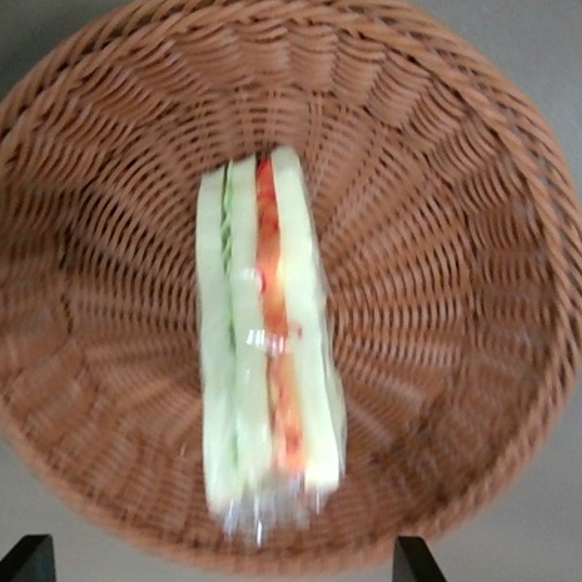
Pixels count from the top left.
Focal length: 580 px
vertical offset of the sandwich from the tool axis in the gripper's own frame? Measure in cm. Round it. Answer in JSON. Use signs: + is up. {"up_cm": 5}
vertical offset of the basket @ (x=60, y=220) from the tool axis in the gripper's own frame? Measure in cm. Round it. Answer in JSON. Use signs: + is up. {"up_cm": 10}
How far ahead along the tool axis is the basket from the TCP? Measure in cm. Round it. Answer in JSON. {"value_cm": 14}
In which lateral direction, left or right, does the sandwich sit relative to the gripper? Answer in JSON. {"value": "right"}
